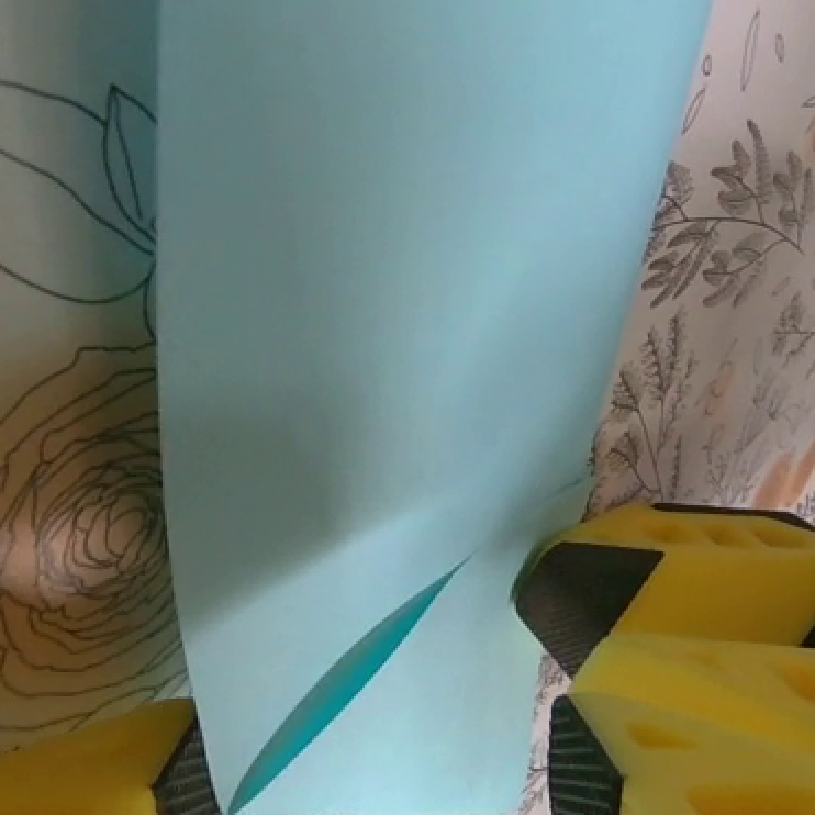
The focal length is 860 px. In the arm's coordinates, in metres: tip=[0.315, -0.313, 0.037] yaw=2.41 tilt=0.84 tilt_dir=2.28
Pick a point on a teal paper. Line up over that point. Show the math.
Teal paper: pixel (425, 86)
Going straight down, the gripper lands at: (279, 653)
Gap right in the image ≈ 0.025 m
Gap up in the image ≈ 0.062 m
Image right, in the arm's axes = (cos(yaw), sin(yaw)) = (cos(2.41), sin(2.41)) = (-0.744, 0.668)
Image up, in the arm's axes = (-sin(yaw), cos(yaw)) = (-0.668, -0.744)
Move = gap right · image right + gap up · image up = 0.025 · (-0.744, 0.668) + 0.062 · (-0.668, -0.744) = (-0.060, -0.029) m
Goal = tip + move = (0.315, -0.313) + (-0.060, -0.029) = (0.255, -0.342) m
Distance to move = √((-0.060)² + (-0.029)²) = 0.067 m
Lined up already (within 0.02 m)? 0.067 ≥ 0.02, so no
